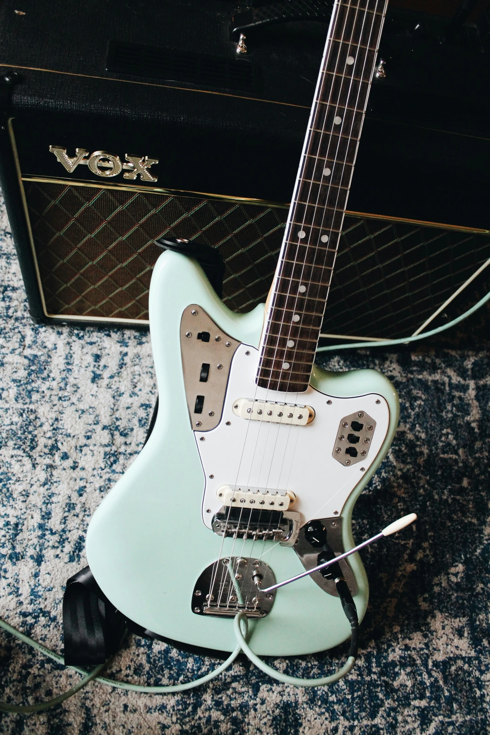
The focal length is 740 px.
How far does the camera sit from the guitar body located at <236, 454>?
Roughly 73.5 cm.
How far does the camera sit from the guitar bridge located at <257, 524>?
Roughly 75.0 cm.
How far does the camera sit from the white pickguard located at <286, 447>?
Roughly 73.8 cm.
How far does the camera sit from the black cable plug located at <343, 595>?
Roughly 74.6 cm.
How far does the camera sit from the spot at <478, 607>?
Roughly 92.2 cm.
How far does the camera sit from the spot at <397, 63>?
Roughly 83.0 cm.
